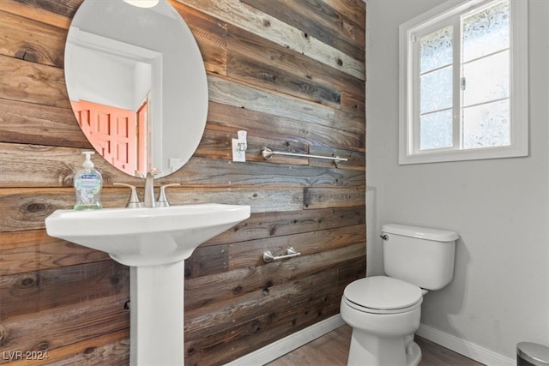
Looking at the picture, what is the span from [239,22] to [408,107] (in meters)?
1.21

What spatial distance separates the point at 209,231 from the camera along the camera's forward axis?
0.90 m

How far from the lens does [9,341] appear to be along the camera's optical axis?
924mm

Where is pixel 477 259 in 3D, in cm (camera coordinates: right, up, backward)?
(113, -43, -158)

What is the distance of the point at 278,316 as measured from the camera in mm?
1622

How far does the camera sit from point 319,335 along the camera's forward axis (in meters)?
1.81

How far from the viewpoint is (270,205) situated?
158cm

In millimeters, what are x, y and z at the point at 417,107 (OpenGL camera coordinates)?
(952, 503, -1893)

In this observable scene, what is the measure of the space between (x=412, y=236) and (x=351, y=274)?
570 millimetres

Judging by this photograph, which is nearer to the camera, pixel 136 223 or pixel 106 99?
pixel 136 223

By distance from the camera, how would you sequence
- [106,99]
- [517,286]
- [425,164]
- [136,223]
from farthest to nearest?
[425,164], [517,286], [106,99], [136,223]

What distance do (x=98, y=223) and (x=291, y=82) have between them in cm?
131

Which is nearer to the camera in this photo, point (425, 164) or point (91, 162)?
point (91, 162)

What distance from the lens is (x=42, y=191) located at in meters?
0.98

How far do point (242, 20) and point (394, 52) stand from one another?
1.12 meters

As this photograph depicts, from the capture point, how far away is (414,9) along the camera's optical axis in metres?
1.86

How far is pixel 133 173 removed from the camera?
1163 mm

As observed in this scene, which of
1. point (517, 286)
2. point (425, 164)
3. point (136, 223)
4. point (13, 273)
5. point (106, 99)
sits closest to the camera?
point (136, 223)

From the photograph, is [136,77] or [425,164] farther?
[425,164]

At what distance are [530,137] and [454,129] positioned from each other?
372mm

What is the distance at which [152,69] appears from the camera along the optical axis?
4.03 feet

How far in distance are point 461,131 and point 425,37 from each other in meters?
0.69

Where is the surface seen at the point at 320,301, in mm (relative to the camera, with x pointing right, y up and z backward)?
(297, -766, -1837)
